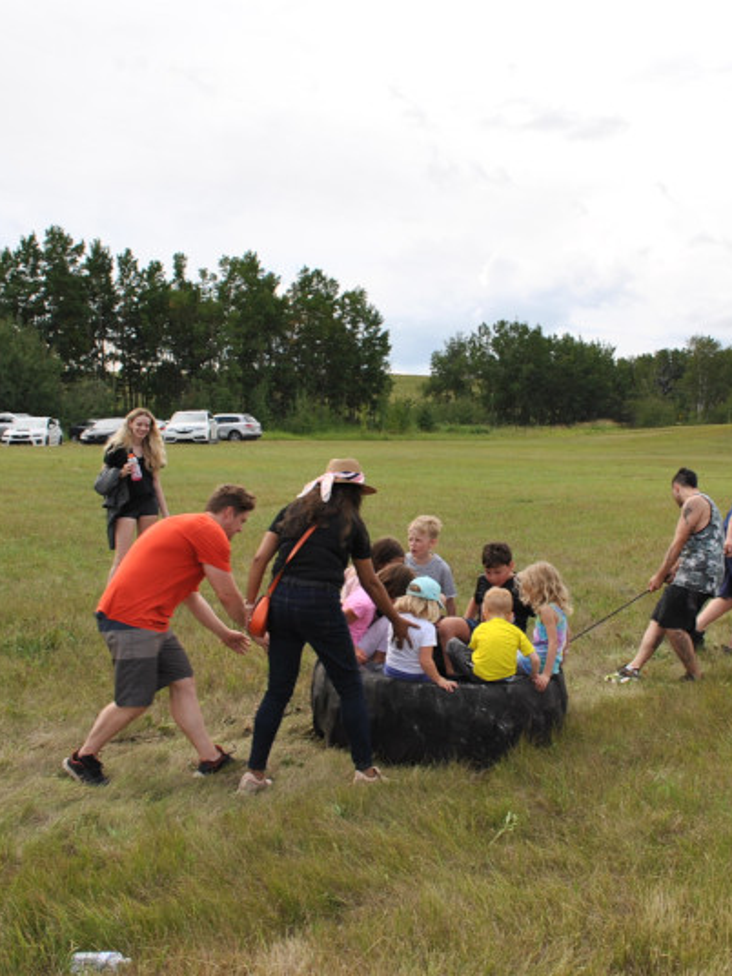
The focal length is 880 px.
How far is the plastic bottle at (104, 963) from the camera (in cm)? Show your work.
Endpoints: (70, 962), (131, 961)
Actual span ≈ 22.6 cm
Span in the image = √((131 − 70)² + (962 − 961)²) = 61 px
Depth = focal length × actual span / span in the image = 880 × 22.6 / 61 = 326.0 cm
